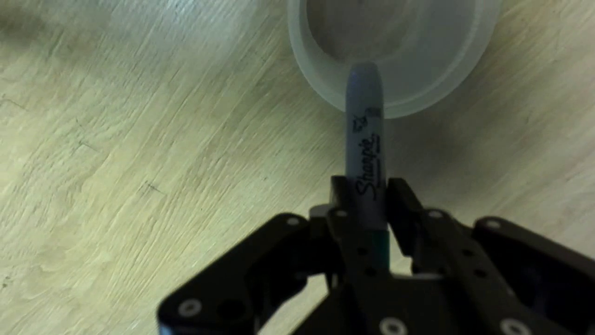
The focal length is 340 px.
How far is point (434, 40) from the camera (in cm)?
24.4
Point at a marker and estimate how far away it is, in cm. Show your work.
Pixel: (364, 100)
Endpoints: (346, 165), (384, 164)
Apparent span = √((384 − 346)² + (165 − 164)²) = 38 px
True span ≈ 1.9 cm
Distance from the camera = focal length × true span ÷ apparent span = 340 × 1.9 ÷ 38 = 17.0 cm
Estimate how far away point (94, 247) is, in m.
0.33
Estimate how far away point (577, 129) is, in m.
0.31
